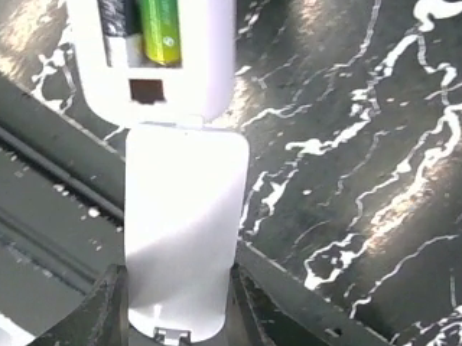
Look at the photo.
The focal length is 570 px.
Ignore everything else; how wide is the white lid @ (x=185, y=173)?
The white lid @ (x=185, y=173): about 27 millimeters.
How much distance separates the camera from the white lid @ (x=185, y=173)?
Around 127 millimeters.
